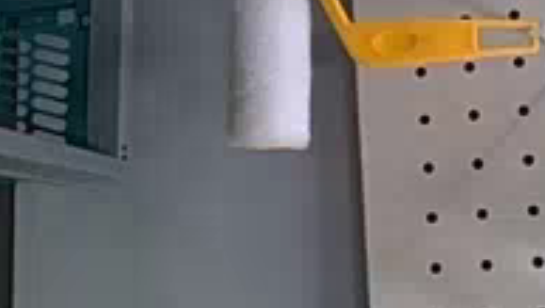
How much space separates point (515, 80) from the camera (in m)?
0.339

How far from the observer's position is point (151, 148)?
43.8 cm

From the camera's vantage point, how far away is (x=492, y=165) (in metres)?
0.339

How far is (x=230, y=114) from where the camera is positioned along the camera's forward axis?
1.025ft

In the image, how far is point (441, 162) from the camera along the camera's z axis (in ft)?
1.142

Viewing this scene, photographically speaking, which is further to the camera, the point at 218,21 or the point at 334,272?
the point at 218,21

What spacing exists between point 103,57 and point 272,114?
0.093m

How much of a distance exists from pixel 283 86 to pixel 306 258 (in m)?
0.139

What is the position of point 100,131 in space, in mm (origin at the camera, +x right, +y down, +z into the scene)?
(-84, -12, 321)

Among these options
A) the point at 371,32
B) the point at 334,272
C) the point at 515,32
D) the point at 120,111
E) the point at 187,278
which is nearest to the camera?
the point at 371,32

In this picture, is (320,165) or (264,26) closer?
(264,26)

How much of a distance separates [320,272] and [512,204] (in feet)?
0.425

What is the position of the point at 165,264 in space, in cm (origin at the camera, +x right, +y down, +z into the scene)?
(-6.9, 7.4, 42.7)

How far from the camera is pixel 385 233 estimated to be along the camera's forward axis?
354 millimetres

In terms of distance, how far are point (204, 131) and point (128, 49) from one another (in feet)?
0.359

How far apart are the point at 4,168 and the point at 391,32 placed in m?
0.181

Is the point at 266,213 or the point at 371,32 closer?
the point at 371,32

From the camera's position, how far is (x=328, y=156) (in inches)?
15.69

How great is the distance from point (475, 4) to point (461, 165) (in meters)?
0.098

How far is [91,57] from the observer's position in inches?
12.93

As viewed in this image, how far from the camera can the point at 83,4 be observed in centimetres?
33.6

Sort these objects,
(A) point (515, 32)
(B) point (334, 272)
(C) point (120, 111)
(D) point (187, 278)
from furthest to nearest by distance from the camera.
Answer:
(D) point (187, 278) → (B) point (334, 272) → (A) point (515, 32) → (C) point (120, 111)

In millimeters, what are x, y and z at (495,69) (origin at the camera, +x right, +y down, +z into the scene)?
(131, -50, 344)
